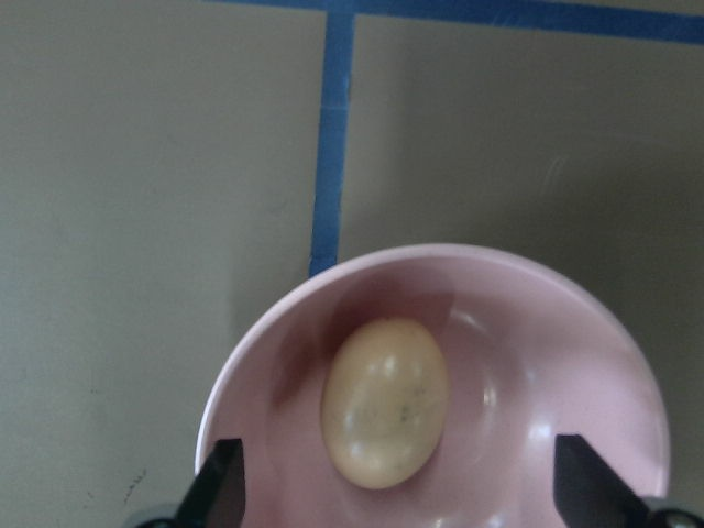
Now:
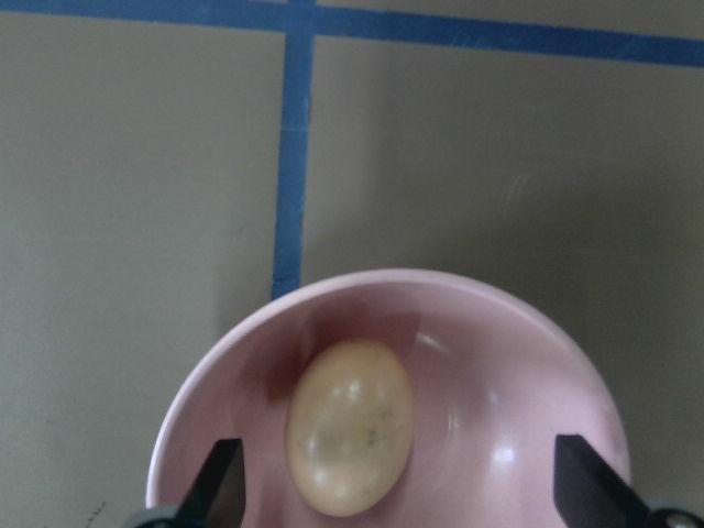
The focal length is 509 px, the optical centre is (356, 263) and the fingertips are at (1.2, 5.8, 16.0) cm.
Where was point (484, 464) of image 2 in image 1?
[518, 443]
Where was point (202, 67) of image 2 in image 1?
[245, 46]
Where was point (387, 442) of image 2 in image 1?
[420, 418]
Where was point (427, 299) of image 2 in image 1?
[463, 276]
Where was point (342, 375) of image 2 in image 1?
[377, 353]
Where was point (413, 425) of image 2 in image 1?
[447, 401]
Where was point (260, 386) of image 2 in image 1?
[296, 364]
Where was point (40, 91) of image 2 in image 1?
[87, 69]
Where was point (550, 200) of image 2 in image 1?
[589, 182]
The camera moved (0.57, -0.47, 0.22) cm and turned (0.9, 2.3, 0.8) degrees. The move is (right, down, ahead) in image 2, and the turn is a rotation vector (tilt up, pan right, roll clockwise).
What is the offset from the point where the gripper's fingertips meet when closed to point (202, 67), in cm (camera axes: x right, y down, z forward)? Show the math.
In image 1: (245, 46)
Lens distortion: small
Corrected for the turn = (245, 46) rotated by (-0.9, -2.3, -0.8) degrees = (221, 55)
Shift in x = 221 - 202 = 19 px
Pixels from centre = 221 - 356 = -135 px
Depth = (focal length × move right - pixels from centre × move ahead) / shift = (509 × 0.57 - (-135) × 0.22) / 19 = (290.13 - (-29.7)) / 19 = 319.83 / 19 = 16.8 cm
Right of the camera = (x - centre x) × depth / focal length = (202 - 356) × 16.8 / 509 = -5.1 cm
Down from the camera = (y - centre y) × depth / focal length = (67 - 263) × 16.8 / 509 = -6.5 cm
From the fingertips = (right, down, depth) - fingertips = (-5.1, -6.5, 16.8) - (1.2, 5.8, 16.0) = (-6.3, -12.3, 0.8) cm
Is that point where the fingertips would close? no
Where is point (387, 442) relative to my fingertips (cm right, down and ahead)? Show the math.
In image 1: (420, 418)
Lens distortion: small
Corrected for the turn = (420, 418) rotated by (-0.9, -2.3, -0.8) degrees = (402, 425)
Shift in y = 425 - 442 = -17 px
Pixels from centre = 425 - 263 = 162 px
Depth = (focal length × move down - pixels from centre × move ahead) / shift = (509 × (-0.47) - 162 × 0.22) / (-17) = (-239.23 - 35.64) / (-17) = -274.87 / (-17) = 16.2 cm
Right of the camera = (x - centre x) × depth / focal length = (387 - 356) × 16.2 / 509 = 1.0 cm
Down from the camera = (y - centre y) × depth / focal length = (442 - 263) × 16.2 / 509 = 5.7 cm
From the fingertips = (right, down, depth) - fingertips = (1.0, 5.7, 16.2) - (1.2, 5.8, 16.0) = (-0.2, -0.1, 0.2) cm
Is that point where the fingertips would close? yes
